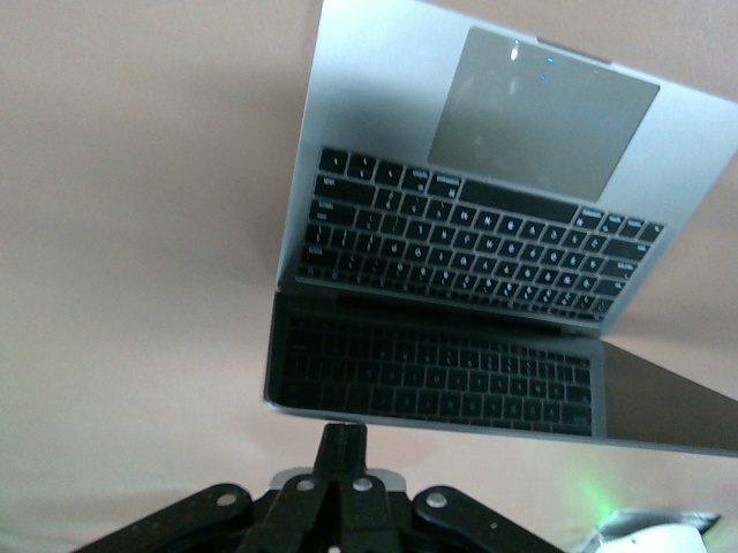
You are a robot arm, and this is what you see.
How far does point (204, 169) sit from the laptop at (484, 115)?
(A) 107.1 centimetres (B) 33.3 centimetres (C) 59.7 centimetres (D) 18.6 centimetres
(D)
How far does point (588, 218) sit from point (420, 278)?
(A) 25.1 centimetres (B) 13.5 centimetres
(B)
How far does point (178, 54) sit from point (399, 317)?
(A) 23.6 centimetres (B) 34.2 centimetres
(A)
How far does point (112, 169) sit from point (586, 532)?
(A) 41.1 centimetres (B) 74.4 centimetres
(B)
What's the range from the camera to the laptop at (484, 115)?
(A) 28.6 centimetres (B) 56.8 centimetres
(A)
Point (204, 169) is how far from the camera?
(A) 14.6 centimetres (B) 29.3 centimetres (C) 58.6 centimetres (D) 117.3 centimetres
(B)
